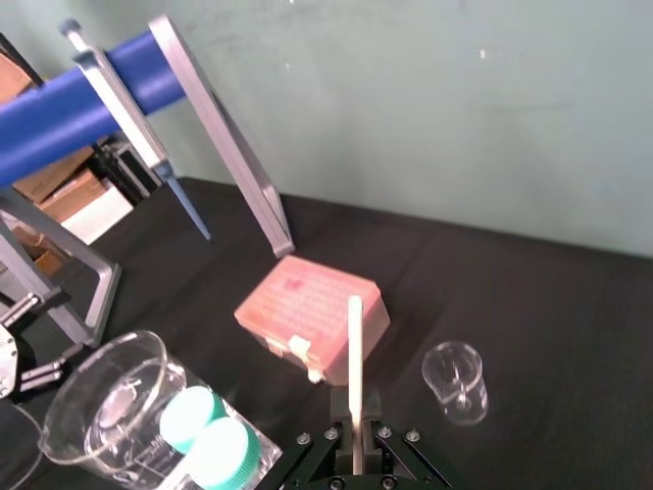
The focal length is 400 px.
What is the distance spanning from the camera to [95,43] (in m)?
1.257

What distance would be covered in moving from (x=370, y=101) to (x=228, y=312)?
0.492m

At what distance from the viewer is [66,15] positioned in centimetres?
123.8

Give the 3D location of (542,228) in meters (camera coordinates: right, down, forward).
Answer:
(0.381, -0.042, 0.719)

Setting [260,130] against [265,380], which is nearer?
[265,380]

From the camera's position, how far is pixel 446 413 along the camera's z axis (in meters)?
0.286

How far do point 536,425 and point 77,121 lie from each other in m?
0.498

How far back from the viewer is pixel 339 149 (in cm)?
90.9

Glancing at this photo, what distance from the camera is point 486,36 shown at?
544mm

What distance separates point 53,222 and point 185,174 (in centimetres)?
114.2

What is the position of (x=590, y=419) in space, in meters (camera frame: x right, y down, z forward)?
(0.169, 0.109, 0.259)

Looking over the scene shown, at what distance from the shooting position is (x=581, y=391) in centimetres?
27.3

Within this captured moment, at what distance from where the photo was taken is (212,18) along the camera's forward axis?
84.4cm

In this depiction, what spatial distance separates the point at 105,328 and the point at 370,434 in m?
0.507

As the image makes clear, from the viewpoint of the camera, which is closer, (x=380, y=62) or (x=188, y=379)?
(x=188, y=379)

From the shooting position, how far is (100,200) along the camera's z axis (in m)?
1.614

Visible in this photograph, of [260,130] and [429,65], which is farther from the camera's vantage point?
[260,130]
